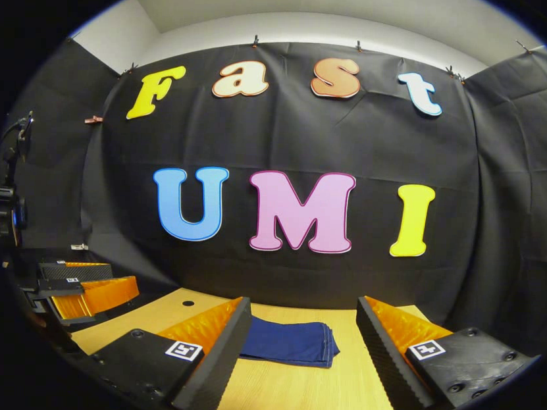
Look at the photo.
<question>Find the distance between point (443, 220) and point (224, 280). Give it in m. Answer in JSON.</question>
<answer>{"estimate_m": 0.923}</answer>
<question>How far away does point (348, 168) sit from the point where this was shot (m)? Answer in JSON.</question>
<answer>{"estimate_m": 0.672}</answer>
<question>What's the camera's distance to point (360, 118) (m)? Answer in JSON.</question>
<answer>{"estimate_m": 0.667}</answer>
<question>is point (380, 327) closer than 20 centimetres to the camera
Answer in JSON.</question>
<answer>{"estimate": true}</answer>
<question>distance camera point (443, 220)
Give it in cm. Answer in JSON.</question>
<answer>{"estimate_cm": 61.8}</answer>
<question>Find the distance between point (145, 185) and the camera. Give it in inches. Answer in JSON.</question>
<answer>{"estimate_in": 30.9}</answer>
